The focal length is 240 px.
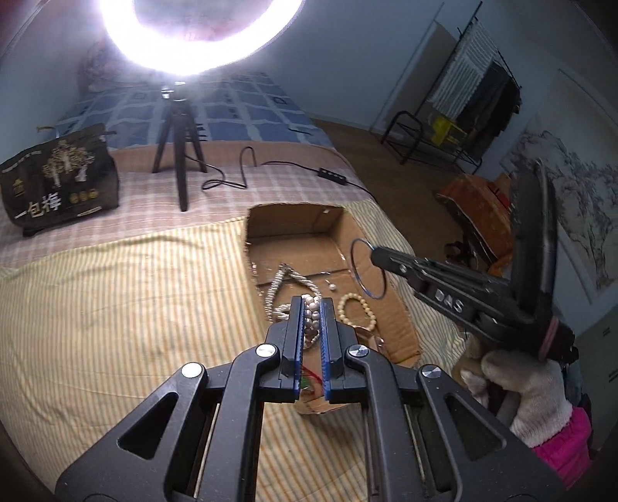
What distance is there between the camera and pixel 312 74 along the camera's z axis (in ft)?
4.67

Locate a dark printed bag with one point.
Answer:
(58, 178)

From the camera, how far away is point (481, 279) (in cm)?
16.3

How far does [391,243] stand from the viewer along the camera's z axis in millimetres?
463

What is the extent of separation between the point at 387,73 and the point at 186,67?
6.530 feet

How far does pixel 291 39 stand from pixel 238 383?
1.76 metres

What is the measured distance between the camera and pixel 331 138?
1.59 m

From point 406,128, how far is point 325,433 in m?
2.09

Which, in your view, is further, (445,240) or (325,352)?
(445,240)

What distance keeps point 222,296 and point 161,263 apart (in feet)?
0.32

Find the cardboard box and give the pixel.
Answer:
(401, 328)

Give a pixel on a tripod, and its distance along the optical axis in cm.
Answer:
[179,155], 31.1 cm

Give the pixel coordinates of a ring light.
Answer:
(200,34)

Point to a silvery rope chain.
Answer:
[281, 285]

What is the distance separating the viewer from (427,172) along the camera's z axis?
193.2 cm

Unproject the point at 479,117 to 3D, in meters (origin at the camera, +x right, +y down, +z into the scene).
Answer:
(1.569, -1.169, 1.548)

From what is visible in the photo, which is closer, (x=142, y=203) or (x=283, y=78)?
(x=142, y=203)

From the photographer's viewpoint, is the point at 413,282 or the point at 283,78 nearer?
the point at 413,282

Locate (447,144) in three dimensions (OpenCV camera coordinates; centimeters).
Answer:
(130.3, -94.0, 184.7)

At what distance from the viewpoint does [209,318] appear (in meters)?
0.26

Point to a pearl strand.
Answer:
(311, 314)

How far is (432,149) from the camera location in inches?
91.82

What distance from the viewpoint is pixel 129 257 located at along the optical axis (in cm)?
26.0
